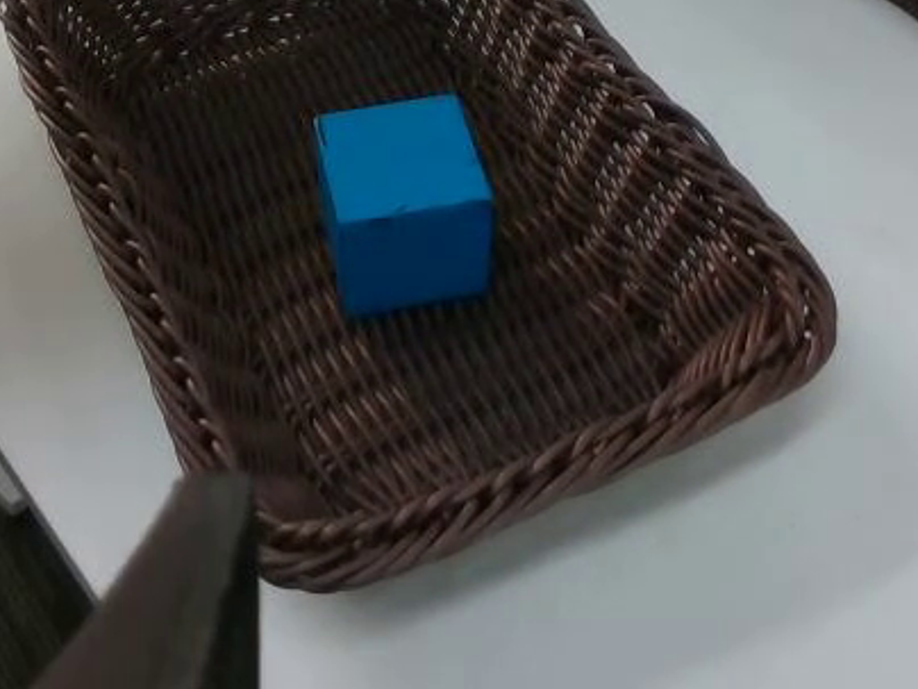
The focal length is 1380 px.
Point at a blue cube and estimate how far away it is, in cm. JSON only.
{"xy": [405, 189], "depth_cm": 44.4}
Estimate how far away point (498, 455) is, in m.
0.433
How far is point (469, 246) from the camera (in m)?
0.455
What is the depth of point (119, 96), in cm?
54.8
